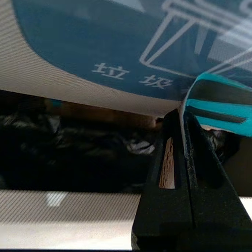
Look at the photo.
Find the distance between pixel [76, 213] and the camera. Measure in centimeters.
Somewhere near 12.8 centimeters.
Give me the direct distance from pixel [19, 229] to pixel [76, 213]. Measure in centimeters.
I get 2.7 centimeters.
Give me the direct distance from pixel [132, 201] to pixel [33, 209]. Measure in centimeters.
That's roughly 5.1 centimeters.
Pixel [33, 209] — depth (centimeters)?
It's 12.5 centimeters away.
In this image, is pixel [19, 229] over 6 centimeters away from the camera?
Yes.
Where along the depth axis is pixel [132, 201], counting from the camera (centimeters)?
13.6 centimeters or so.
